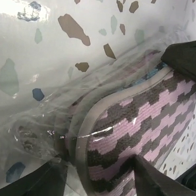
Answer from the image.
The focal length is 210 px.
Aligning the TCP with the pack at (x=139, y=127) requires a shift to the right.
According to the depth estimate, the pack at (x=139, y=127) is 14.1 centimetres from the camera.
